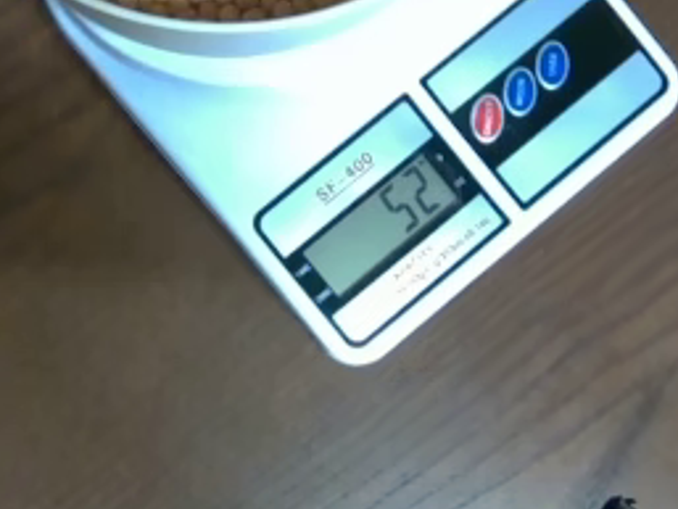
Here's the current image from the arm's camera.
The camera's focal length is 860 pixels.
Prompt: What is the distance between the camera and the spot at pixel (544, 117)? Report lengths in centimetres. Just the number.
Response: 30.6

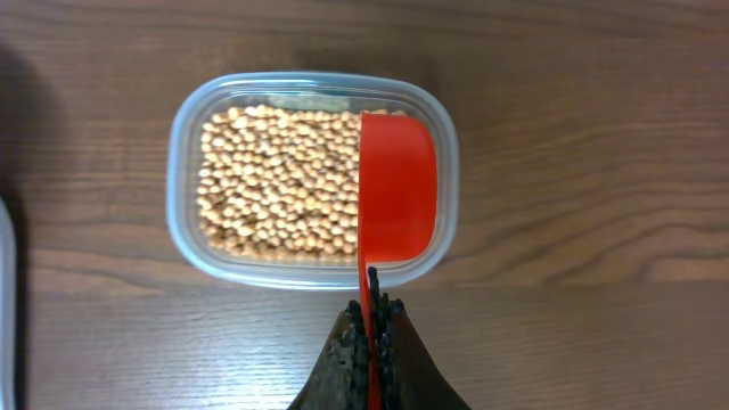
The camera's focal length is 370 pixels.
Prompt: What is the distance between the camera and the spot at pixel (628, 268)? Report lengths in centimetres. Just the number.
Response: 28.4

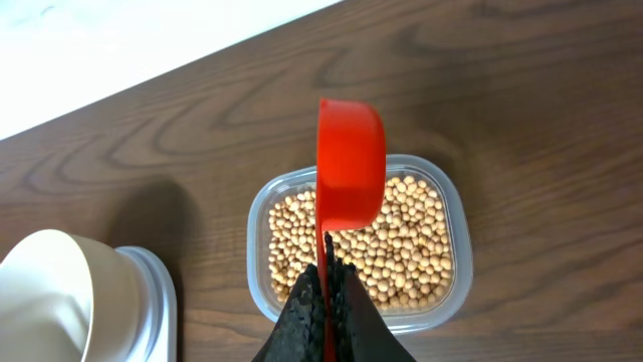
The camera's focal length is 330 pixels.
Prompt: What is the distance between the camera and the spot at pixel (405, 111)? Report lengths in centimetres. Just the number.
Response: 31.1

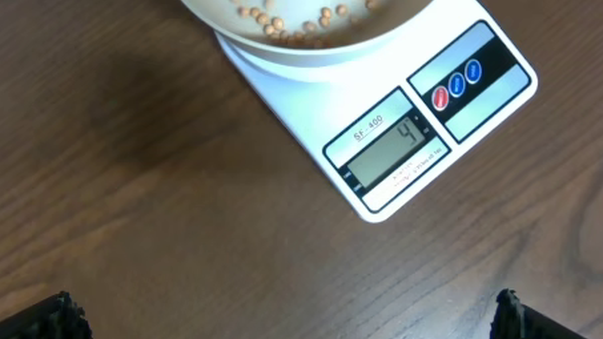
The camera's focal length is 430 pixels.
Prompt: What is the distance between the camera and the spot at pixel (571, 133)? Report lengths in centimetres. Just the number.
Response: 30.2

